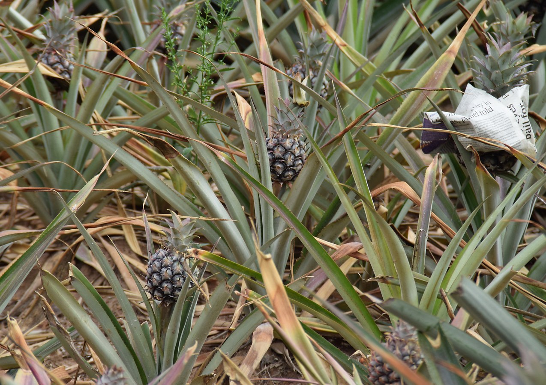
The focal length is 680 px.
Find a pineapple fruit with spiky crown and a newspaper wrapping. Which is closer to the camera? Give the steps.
Pineapple fruit with spiky crown: pixel (171, 262), depth ~ 123.2 cm
Newspaper wrapping: pixel (483, 122), depth ~ 137.9 cm
Depths: 123.2 < 137.9
Answer: pineapple fruit with spiky crown
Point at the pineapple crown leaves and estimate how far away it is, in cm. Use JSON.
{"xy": [499, 66], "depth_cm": 143.6}
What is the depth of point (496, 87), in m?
1.451
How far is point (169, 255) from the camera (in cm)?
124.2
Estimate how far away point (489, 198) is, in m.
1.371
